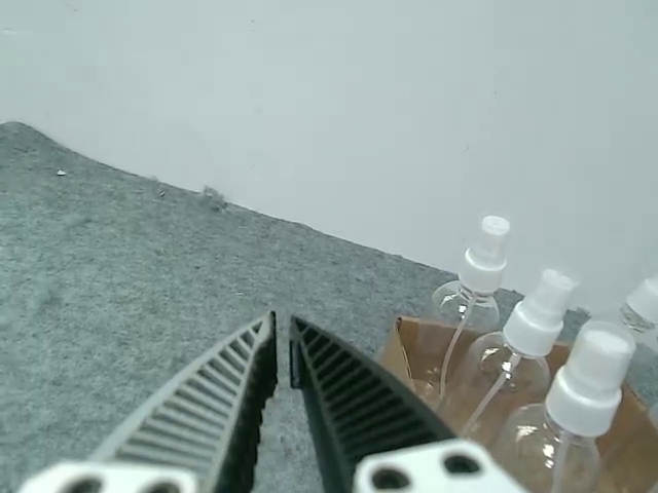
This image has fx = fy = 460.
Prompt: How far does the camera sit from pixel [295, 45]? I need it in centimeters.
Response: ~42 centimeters

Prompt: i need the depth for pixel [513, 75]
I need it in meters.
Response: ~0.39 meters

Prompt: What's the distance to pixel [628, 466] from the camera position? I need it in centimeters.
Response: ~30 centimeters

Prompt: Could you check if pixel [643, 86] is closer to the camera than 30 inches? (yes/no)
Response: yes

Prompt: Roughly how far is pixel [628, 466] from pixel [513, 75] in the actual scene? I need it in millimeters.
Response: ~303 millimeters

